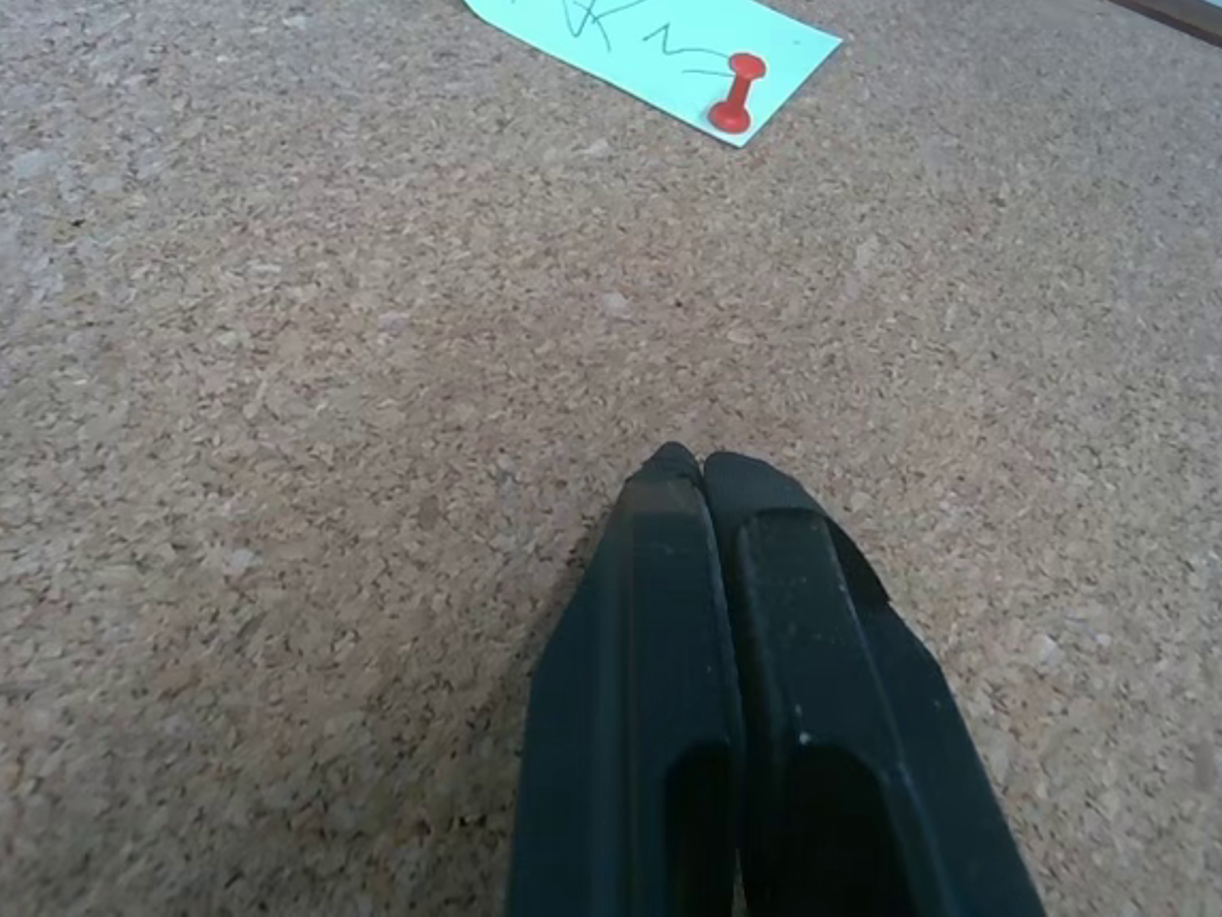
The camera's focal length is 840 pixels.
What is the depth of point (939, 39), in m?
0.190
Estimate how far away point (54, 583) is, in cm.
8.8
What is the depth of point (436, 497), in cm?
10.1
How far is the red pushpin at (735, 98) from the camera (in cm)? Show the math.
True size ≈ 1.4 cm
Edge pixels: (724, 132), (750, 55)
Apparent size = sqrt((750 - 724)^2 + (132 - 55)^2) = 81 px
Depth = focal length * true size / apparent size = 840 * 1.4 / 81 = 14.5 cm
